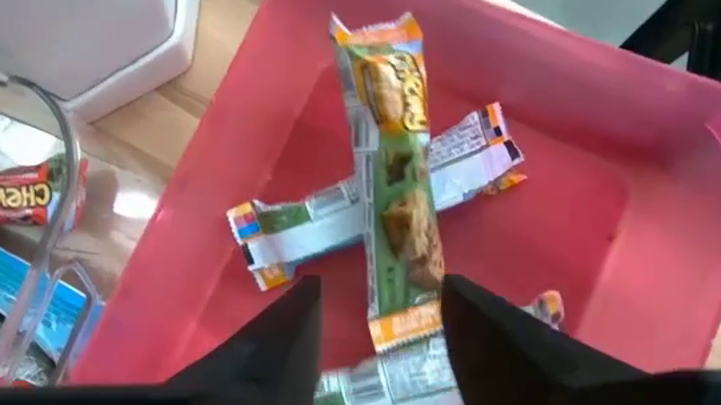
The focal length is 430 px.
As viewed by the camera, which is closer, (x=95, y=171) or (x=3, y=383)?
(x=3, y=383)

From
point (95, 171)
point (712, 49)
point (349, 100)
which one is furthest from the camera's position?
point (95, 171)

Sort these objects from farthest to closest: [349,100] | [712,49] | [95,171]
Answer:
[95,171] → [712,49] → [349,100]

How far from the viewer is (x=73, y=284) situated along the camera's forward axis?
0.193 metres

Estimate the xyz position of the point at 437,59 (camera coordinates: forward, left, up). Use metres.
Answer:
(0.206, -0.036, 0.067)

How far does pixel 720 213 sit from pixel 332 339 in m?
0.163

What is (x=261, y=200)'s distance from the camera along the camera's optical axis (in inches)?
8.52

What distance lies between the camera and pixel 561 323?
0.195 metres

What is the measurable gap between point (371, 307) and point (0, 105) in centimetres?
24.1

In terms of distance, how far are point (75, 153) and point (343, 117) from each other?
0.462ft

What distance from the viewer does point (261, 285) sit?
20.5cm

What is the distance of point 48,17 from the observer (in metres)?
0.155

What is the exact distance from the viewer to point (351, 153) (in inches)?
8.62

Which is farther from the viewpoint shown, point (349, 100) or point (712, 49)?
point (712, 49)

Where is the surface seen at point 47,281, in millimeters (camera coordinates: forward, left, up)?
(189, 144, -36)

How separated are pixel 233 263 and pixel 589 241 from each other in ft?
0.555

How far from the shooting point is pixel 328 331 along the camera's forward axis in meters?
0.204

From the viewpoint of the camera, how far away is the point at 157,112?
0.755 ft

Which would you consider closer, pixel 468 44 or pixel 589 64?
pixel 589 64

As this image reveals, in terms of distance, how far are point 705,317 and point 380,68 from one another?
0.145 m

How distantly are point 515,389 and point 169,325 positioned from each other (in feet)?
0.545

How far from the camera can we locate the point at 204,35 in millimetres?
238

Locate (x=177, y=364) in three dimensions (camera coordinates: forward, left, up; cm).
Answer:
(20.4, 8.9, -7.9)
